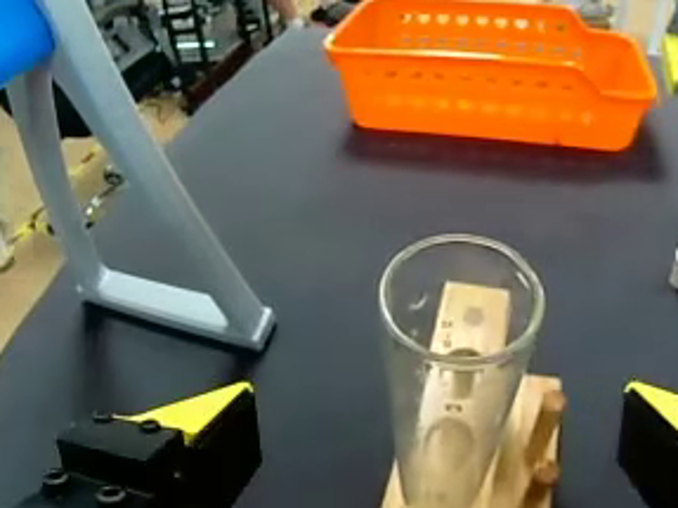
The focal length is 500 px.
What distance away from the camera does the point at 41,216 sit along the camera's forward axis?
183.5 cm

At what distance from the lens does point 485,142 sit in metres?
0.427

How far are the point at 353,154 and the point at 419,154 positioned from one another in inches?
2.32

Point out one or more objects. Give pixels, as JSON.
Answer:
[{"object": "test tube", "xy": [457, 362]}]

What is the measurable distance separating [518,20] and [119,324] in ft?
1.530

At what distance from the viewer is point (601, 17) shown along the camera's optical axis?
1796mm

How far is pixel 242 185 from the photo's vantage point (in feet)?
1.419

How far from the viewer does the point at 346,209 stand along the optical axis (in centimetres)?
39.1

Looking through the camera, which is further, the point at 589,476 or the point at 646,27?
the point at 646,27

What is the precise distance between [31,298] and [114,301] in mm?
1479

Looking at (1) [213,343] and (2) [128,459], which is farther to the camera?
(1) [213,343]

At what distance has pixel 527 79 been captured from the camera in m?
0.363

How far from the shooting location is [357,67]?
0.409 metres

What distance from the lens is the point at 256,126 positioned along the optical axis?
499mm

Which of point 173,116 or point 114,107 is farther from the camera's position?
point 173,116

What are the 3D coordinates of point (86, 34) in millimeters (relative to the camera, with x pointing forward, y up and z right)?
(189, 93, -118)

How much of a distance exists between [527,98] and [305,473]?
327 mm

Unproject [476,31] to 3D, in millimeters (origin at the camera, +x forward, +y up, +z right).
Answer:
(479, 235, 140)
